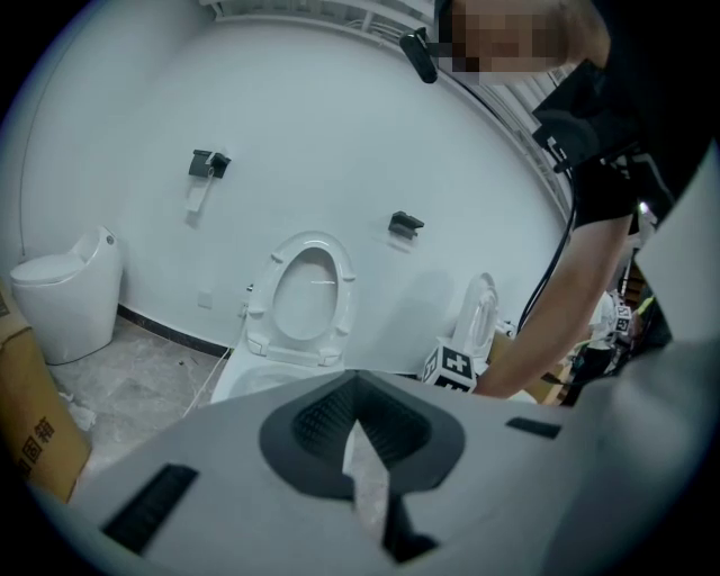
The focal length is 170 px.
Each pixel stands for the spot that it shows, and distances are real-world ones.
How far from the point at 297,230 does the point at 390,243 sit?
0.529 meters

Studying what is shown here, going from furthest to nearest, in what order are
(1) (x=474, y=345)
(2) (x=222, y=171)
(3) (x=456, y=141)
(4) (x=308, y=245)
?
(3) (x=456, y=141), (1) (x=474, y=345), (2) (x=222, y=171), (4) (x=308, y=245)

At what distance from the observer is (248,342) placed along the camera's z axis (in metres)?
0.485

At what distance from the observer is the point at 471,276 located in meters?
1.206

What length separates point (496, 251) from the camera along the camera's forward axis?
1.252 m

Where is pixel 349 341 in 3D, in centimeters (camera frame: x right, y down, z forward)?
(-5.9, 33.5, 102.7)

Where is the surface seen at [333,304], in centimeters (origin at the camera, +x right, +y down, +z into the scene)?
(-8.8, 5.8, 58.6)

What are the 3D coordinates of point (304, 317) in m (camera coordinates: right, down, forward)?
(-0.198, 0.110, 0.596)

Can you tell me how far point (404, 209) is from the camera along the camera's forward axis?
3.140 feet

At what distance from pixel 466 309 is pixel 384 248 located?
0.588m

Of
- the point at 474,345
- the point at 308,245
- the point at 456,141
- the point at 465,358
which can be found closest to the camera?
the point at 465,358

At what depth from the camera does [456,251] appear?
111.8 cm

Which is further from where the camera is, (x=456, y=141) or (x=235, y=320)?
(x=456, y=141)

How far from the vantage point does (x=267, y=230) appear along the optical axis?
2.568 feet

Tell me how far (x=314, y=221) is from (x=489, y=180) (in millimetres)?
1509

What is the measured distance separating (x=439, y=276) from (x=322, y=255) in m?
0.866

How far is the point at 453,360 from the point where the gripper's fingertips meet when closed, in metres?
0.187

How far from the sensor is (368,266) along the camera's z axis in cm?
96.6

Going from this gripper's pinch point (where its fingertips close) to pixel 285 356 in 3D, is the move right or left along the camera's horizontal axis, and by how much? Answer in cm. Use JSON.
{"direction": "left", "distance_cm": 24.8}

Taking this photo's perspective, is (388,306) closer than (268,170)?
No

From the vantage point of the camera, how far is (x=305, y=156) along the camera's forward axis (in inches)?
29.62

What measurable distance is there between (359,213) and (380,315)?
2.039 feet

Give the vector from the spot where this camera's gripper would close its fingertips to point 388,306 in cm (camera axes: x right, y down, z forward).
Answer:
(17.9, 6.6, 94.1)

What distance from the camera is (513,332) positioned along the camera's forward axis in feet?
3.082

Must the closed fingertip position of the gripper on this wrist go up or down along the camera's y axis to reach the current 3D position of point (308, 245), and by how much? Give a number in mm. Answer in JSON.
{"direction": "up", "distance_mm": 196}

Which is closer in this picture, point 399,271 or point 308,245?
point 308,245

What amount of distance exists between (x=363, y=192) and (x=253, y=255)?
682mm
